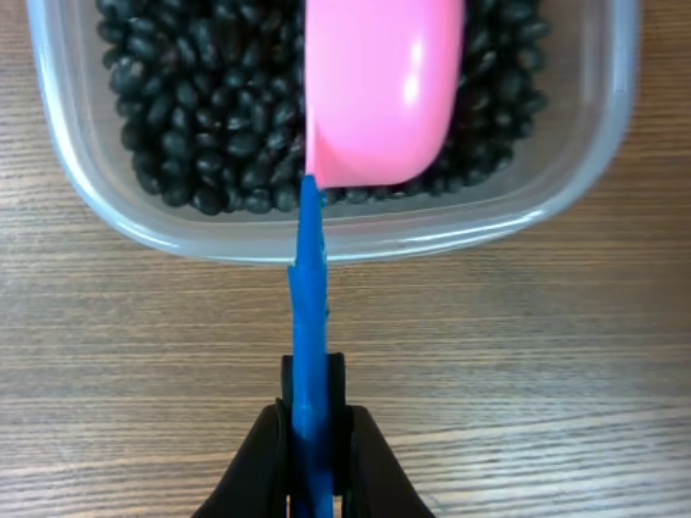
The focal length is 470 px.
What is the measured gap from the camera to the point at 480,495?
23.2 cm

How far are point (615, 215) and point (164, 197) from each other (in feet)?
0.645

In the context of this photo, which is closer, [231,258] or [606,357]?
[231,258]

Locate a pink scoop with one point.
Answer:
[382, 87]

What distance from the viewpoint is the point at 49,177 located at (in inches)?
7.31

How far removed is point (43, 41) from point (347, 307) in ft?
0.479

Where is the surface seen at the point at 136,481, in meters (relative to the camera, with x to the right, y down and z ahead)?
(-0.097, 0.102, 0.208)

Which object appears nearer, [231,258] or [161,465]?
[231,258]

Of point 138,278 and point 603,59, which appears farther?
point 138,278

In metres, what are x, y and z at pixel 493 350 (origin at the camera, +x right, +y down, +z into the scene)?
(0.068, 0.043, 0.222)

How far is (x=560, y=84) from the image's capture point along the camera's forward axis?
14.9 cm

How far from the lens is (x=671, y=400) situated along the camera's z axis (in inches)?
9.38

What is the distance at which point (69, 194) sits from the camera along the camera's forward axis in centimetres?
18.8

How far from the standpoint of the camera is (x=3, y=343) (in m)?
0.192

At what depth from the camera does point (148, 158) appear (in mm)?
138

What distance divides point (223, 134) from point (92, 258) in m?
0.089

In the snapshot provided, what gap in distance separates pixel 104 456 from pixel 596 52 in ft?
0.801

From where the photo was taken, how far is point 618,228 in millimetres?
222
